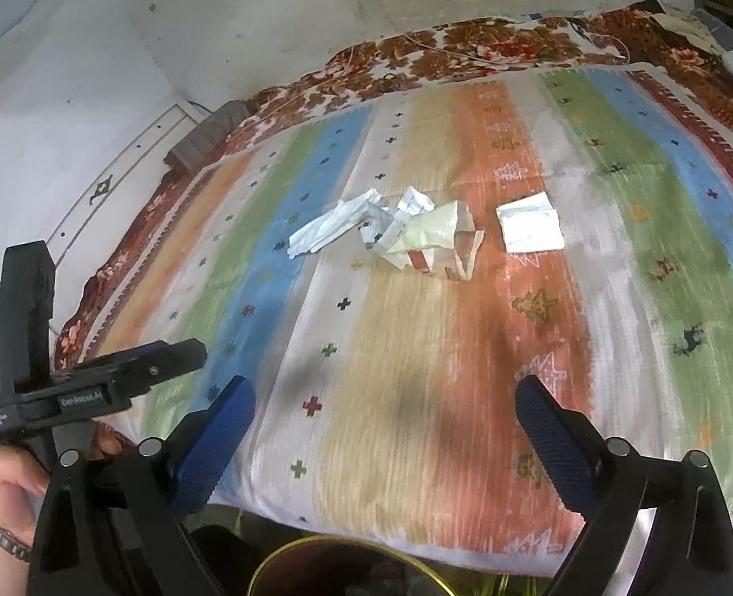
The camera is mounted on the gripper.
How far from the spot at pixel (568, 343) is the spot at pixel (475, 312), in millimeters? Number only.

89

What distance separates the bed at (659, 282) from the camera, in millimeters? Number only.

218

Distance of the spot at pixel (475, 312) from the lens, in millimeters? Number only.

288

